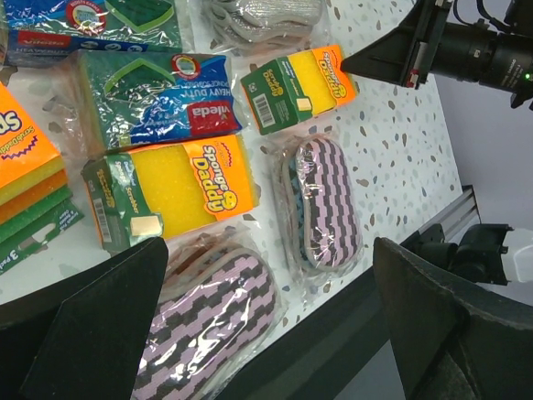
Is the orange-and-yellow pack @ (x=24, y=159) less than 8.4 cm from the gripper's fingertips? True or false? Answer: false
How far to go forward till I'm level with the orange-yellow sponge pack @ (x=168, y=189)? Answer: approximately 100 mm
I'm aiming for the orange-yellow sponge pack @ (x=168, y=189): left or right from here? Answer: left
